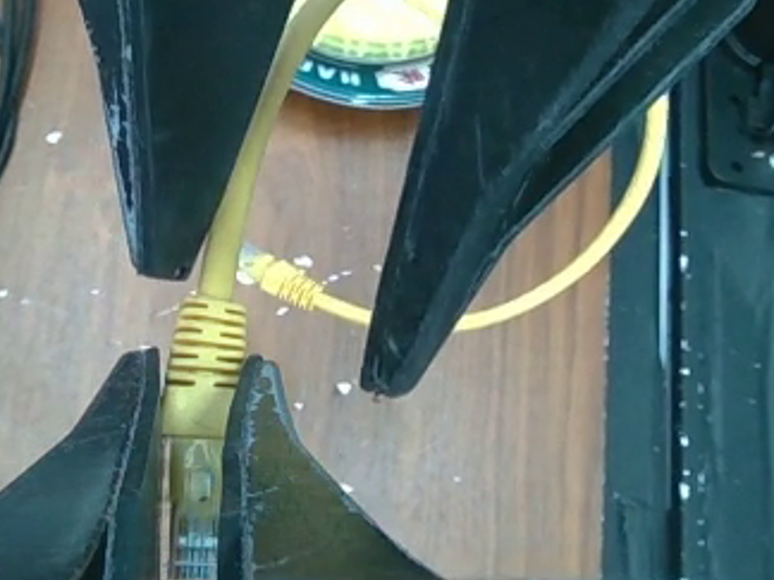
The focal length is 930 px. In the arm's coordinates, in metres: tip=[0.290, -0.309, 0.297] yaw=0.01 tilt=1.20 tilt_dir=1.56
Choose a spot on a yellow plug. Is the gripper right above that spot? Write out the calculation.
Yellow plug: pixel (206, 352)
Spot straight below the gripper: (200, 375)
Gap right in the picture ≈ 0.001 m
Gap up in the picture ≈ 0.002 m
Picture right, in the arm's axes = (cos(yaw), sin(yaw)) = (cos(0.01), sin(0.01)) = (1.000, 0.010)
Picture up, in the arm's axes = (-sin(yaw), cos(yaw)) = (-0.010, 1.000)
Move = gap right × picture right + gap up × picture up = 0.001 × (1.000, 0.010) + 0.002 × (-0.010, 1.000) = (0.001, 0.002) m
New position = tip + move = (0.290, -0.309) + (0.001, 0.002) = (0.291, -0.307) m
Distance to move = √(0.001² + 0.002²) = 0.002 m
Lined up (within 0.02 m)? 0.002 < 0.02, so yes
